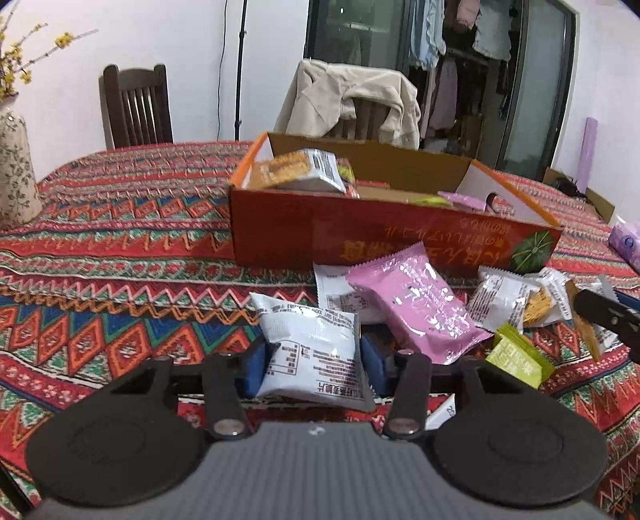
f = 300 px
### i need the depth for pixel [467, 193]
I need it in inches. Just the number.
16.2

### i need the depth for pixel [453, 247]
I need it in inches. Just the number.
9.3

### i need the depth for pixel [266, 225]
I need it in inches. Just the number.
8.6

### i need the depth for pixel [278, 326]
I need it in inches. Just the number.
5.3

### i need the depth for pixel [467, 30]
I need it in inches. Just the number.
72.4

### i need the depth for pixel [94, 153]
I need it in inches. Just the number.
21.1

